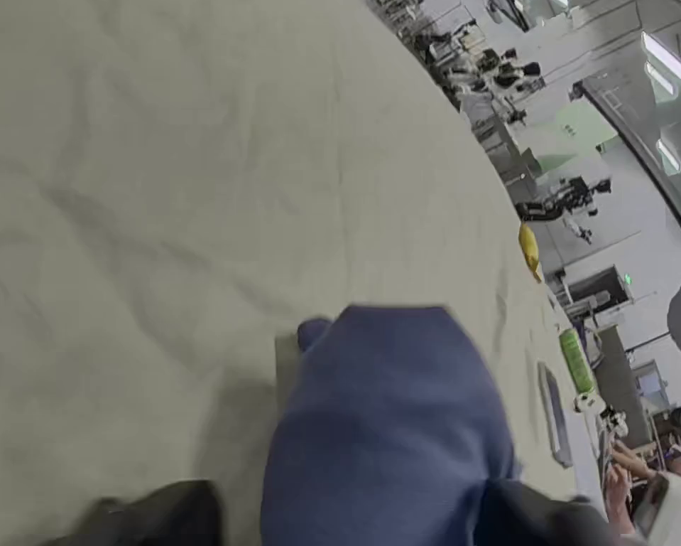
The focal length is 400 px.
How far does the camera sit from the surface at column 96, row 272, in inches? 4.0 in
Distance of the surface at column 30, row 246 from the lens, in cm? 8.8 cm
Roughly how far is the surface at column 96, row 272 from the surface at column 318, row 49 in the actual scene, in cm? 33.8 cm
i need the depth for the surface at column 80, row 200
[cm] 10.7 cm
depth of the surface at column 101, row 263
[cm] 10.5 cm
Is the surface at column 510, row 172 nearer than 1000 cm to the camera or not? Yes
